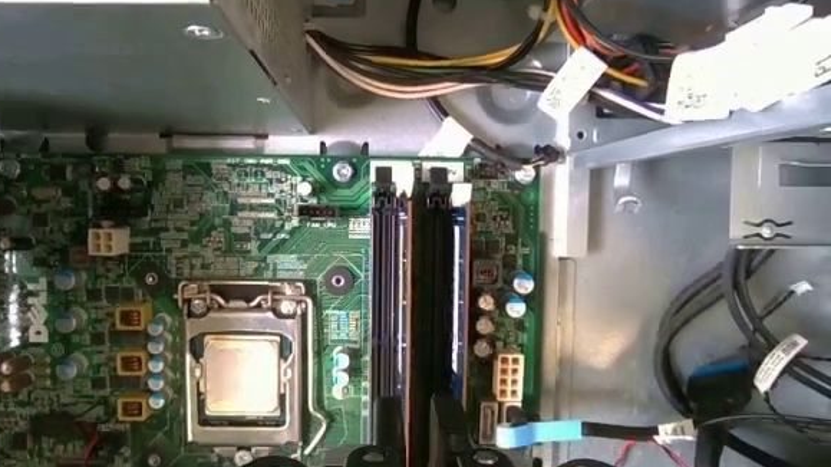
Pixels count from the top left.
The image puts the square processor socket at (238, 382) at a depth of 0.23 m.
To fit around the square processor socket at (238, 382), the fingers should spread 0.03 m.
